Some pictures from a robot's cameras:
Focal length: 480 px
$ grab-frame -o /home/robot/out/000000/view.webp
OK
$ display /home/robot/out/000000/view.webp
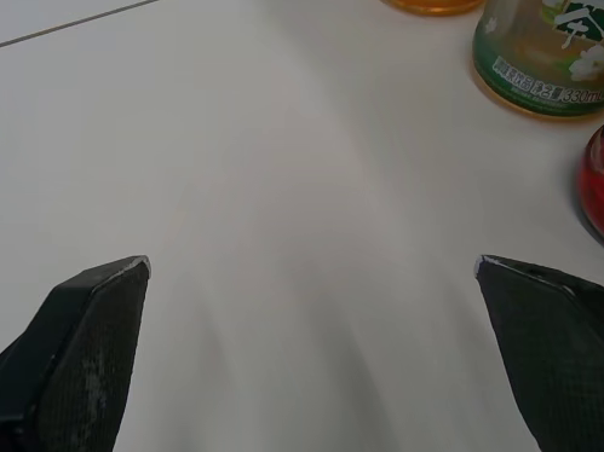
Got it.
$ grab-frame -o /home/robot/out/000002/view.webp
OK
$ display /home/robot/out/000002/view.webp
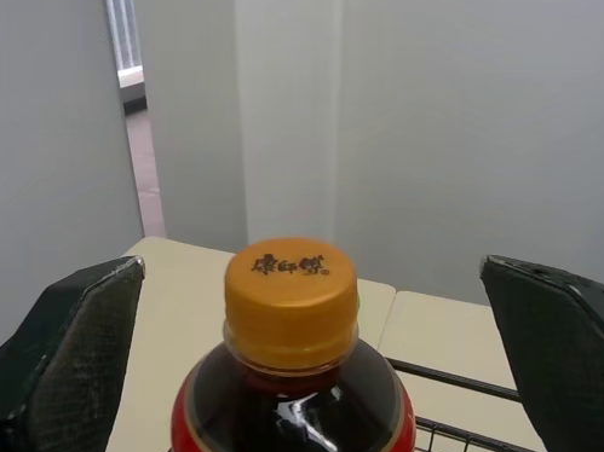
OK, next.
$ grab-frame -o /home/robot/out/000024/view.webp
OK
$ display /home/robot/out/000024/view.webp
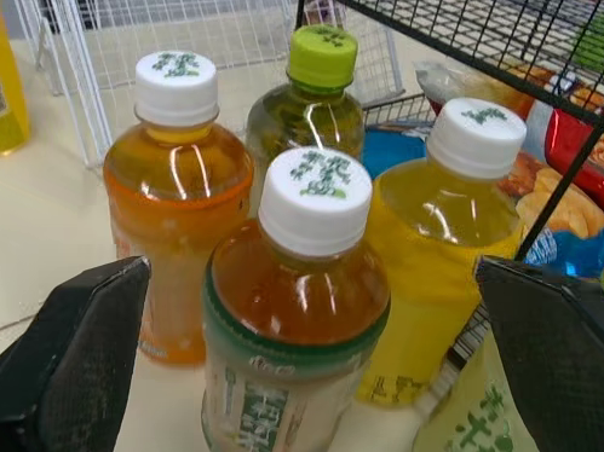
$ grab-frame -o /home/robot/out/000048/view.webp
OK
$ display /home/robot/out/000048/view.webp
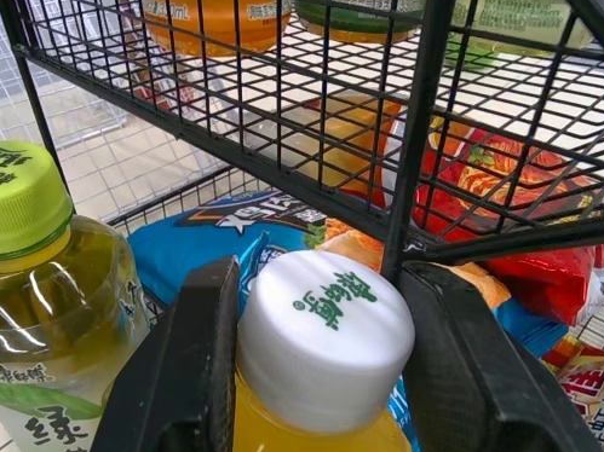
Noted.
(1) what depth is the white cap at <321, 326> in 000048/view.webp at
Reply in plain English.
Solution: The white cap at <321, 326> in 000048/view.webp sits about 7.8 cm away.
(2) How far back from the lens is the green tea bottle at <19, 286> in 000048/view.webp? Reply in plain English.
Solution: Depth: 12.5 cm.
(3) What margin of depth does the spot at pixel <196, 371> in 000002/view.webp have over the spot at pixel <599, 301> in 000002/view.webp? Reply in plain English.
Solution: 3.6 cm farther.
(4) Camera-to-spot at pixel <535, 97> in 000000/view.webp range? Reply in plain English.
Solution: I'd estimate 18.3 cm.
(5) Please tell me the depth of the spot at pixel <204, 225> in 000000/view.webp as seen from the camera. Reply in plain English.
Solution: 17.3 cm from the camera.
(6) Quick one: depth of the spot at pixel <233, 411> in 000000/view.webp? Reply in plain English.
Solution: Estimated at 14.2 cm.
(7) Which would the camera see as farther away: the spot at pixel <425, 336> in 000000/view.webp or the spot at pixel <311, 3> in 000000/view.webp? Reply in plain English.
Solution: The spot at pixel <311, 3> in 000000/view.webp is further.
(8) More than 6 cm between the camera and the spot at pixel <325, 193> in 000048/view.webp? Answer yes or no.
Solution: yes
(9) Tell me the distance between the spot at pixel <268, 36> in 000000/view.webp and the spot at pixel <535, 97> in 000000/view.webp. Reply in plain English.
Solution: approx 11.8 cm
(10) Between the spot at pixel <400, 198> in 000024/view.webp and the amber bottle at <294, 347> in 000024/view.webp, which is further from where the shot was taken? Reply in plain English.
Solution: Probably the spot at pixel <400, 198> in 000024/view.webp.
